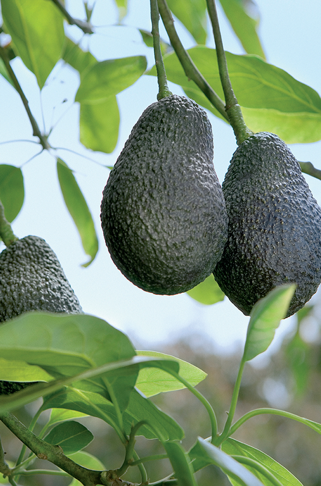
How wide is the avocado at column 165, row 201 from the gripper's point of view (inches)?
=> around 2.5in
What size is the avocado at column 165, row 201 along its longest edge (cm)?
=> around 10.4cm
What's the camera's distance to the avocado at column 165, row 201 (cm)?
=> around 35.7cm
